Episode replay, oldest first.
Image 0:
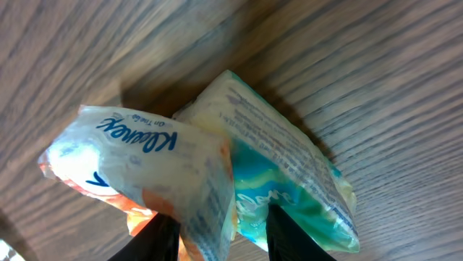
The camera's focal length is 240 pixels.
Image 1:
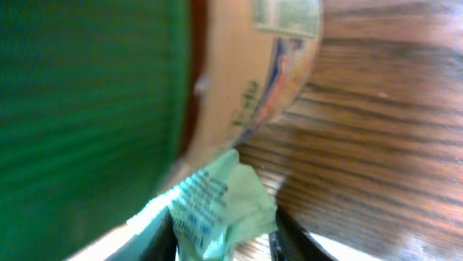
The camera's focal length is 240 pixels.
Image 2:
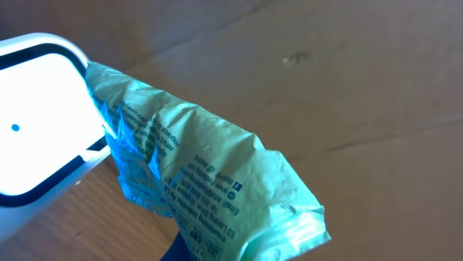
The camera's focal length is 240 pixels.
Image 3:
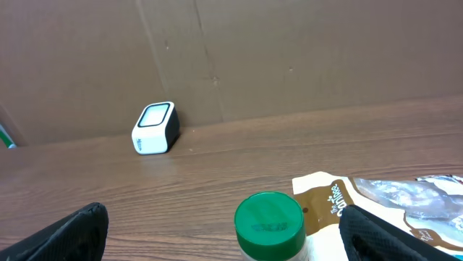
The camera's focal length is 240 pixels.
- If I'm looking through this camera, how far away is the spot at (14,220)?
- 17.3 in
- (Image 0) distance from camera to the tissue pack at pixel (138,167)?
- 2.9 in
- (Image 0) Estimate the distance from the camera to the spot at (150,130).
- 3.2 in
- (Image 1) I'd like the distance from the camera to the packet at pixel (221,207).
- 3.3 in
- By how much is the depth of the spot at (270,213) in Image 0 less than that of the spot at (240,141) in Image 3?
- 17.6 in
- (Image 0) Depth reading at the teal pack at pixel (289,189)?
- 3.3 in
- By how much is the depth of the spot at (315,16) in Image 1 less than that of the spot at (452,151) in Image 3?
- 11.6 in
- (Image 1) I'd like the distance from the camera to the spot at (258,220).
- 3.3 in
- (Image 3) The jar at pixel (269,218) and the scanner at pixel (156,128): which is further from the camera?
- the scanner
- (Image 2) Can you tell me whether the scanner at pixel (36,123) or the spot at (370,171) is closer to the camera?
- the scanner at pixel (36,123)
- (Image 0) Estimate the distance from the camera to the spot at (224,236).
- 3.3 in
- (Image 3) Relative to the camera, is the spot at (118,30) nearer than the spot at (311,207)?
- nope
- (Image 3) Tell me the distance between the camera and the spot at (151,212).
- 15.1 in
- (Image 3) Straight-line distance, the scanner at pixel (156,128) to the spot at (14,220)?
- 12.2 in
